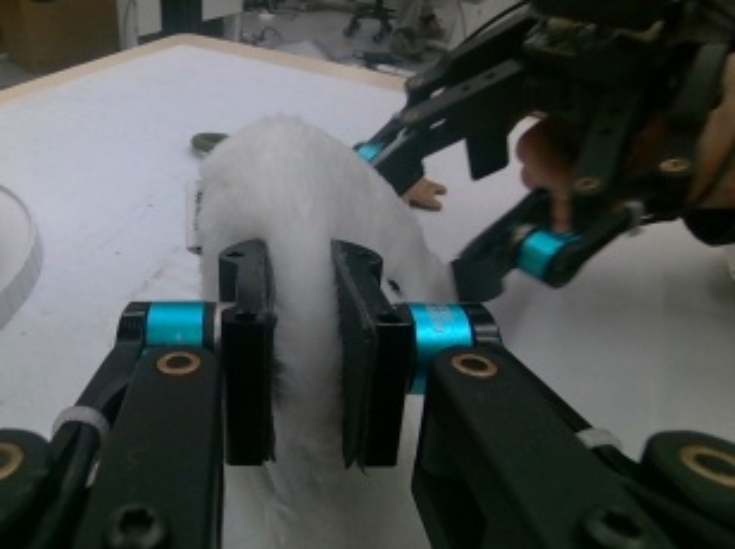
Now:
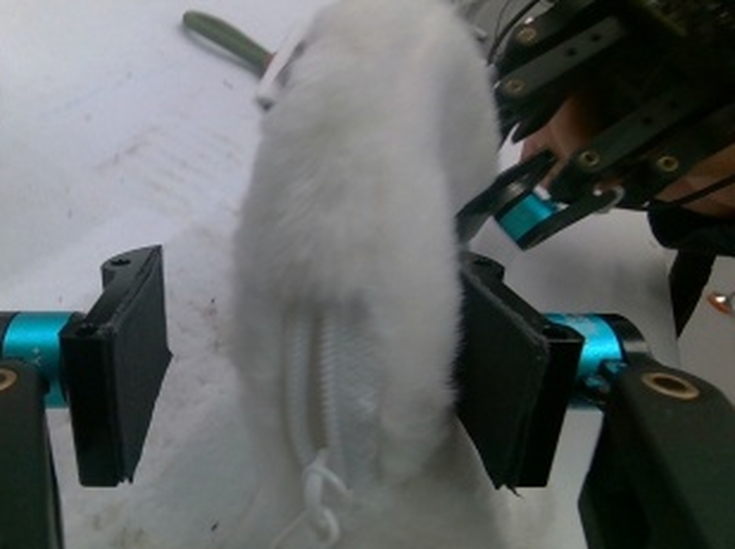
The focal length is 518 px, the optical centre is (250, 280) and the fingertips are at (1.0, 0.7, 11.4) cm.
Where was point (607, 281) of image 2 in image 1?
[656, 295]
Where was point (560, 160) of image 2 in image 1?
[557, 194]
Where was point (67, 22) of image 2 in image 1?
[93, 172]
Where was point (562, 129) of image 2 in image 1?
[541, 174]
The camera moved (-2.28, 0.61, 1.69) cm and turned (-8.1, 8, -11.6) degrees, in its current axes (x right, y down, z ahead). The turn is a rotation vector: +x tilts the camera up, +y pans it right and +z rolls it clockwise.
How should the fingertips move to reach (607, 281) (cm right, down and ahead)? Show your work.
Same point in image 1: (656, 295)
Lens distortion: small
With the camera's turn undone = (656, 295) rotated by (8.1, -8, 11.6) degrees = (546, 291)
Shift in x = 546 − 607 = -61 px
Pixels from centre = 546 − 250 = 296 px
Depth = (focal length × move right − pixels from centre × move ahead) ÷ shift = (518 × (-2.28) − 296 × 1.69) ÷ (-61) = (-1181.04 − 500.24) ÷ (-61) = -1681.28 ÷ (-61) = 27.6 cm
Right of the camera ≈ 19.3 cm
Down from the camera ≈ 0.1 cm
From the fingertips = (right, down, depth) − fingertips = (19.3, 0.1, 27.6) − (1.0, 0.7, 11.4) = (18.3, -0.6, 16.2) cm
Between the fingers? no
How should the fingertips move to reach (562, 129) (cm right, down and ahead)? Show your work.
Same point in image 1: (541, 174)
Lens distortion: small
With the camera's turn undone = (541, 174) rotated by (8.1, -8, 11.6) degrees = (481, 158)
Shift in x = 481 − 562 = -81 px
Pixels from centre = 481 − 250 = 231 px
Depth = (focal length × move right − pixels from centre × move ahead) ÷ shift = (518 × (-2.28) − 231 × 1.69) ÷ (-81) = (-1181.04 − 390.39) ÷ (-81) = -1571.43 ÷ (-81) = 19.4 cm
Right of the camera = (x − centre x) × depth ÷ focal length = (562 − 250) × 19.4 ÷ 518 = 11.7 cm
Down from the camera = (y − centre y) × depth ÷ focal length = (129 − 280) × 19.4 ÷ 518 = -5.7 cm
From the fingertips = (right, down, depth) − fingertips = (11.7, -5.7, 19.4) − (1.0, 0.7, 11.4) = (10.7, -6.4, 8.0) cm
Between the fingers? no
